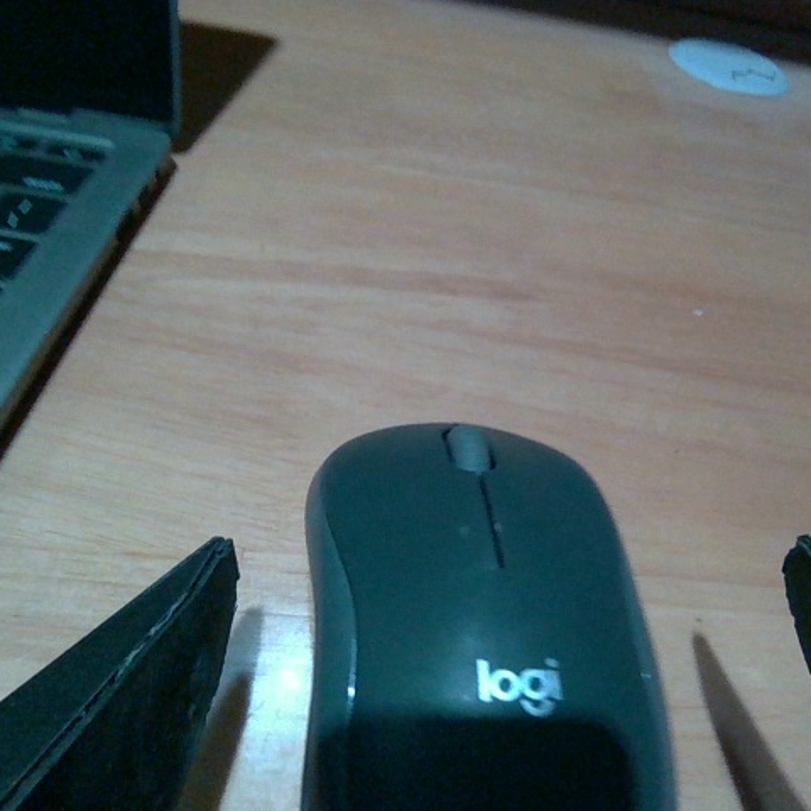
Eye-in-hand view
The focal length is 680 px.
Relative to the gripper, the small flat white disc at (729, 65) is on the right.
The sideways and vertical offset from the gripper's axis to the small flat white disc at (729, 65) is 14.8cm to the right and 5.2cm up.
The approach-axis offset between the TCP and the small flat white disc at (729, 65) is 34.8cm.
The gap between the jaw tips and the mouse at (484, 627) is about 1.0cm.
